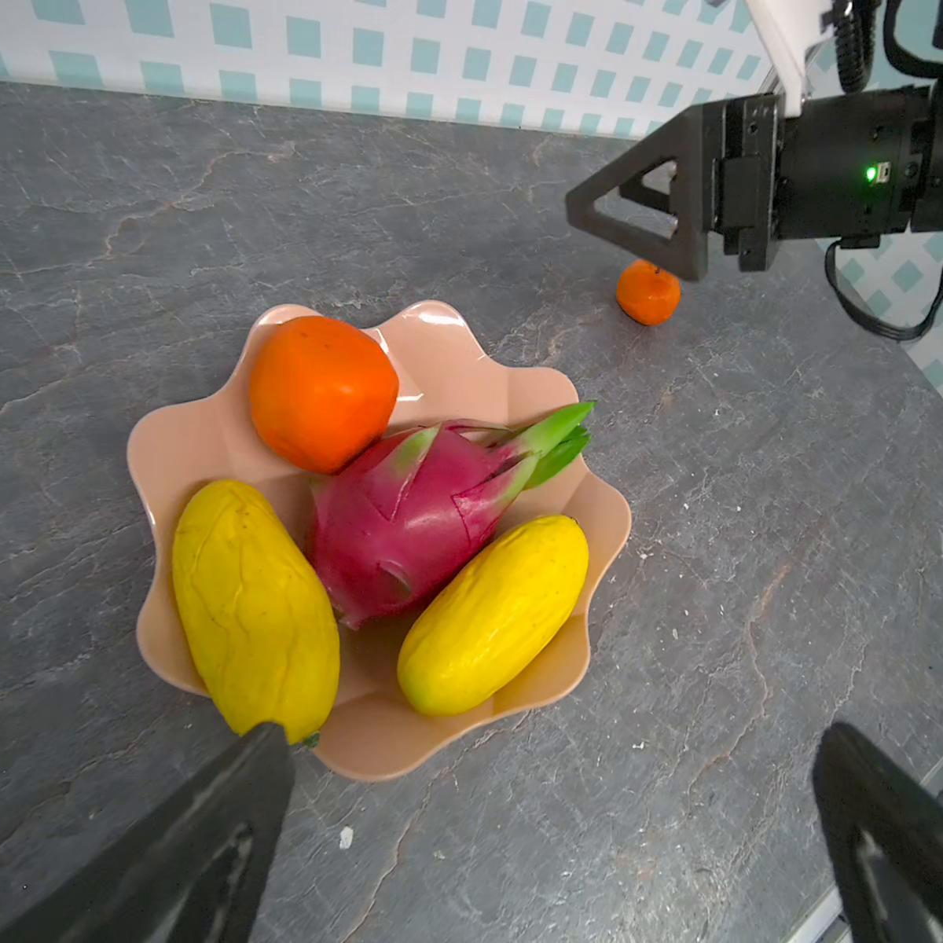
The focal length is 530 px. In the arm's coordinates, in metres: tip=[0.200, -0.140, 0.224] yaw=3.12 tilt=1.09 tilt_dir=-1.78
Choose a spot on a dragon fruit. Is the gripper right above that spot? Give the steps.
Dragon fruit: pixel (412, 505)
Spot straight below the gripper: (399, 812)
Offset right in the image ≈ -0.021 m, after correcting for the viewing angle (in raw pixels, the point is right of the landing spot)
Offset up in the image ≈ 0.112 m
Image right, in the arm's axes = (cos(yaw), sin(yaw)) = (cos(3.12), sin(3.12)) = (-1.000, 0.022)
Image up, in the arm's axes = (-sin(yaw), cos(yaw)) = (-0.022, -1.000)
Move = offset right · image right + offset up · image up = -0.021 · (-1.000, 0.022) + 0.112 · (-0.022, -1.000) = (0.019, -0.112) m
Target = tip + move = (0.200, -0.140) + (0.019, -0.112) = (0.219, -0.252) m
Length of the move = √(0.019² + (-0.112)²) = 0.114 m
Lined up (within 0.02 m)? 0.114 ≥ 0.02, so no
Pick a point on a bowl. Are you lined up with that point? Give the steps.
Bowl: pixel (192, 443)
Spot straight below the gripper: (399, 812)
Offset right in the image ≈ -0.129 m
Offset up in the image ≈ 0.143 m
Image right, in the arm's axes = (cos(yaw), sin(yaw)) = (cos(3.12), sin(3.12)) = (-1.000, 0.022)
Image up, in the arm's axes = (-sin(yaw), cos(yaw)) = (-0.022, -1.000)
Move = offset right · image right + offset up · image up = -0.129 · (-1.000, 0.022) + 0.143 · (-0.022, -1.000) = (0.126, -0.146) m
Target = tip + move = (0.200, -0.140) + (0.126, -0.146) = (0.326, -0.286) m
Length of the move = √(0.126² + (-0.146)²) = 0.193 m
Lined up (within 0.02 m)? 0.193 ≥ 0.02, so no
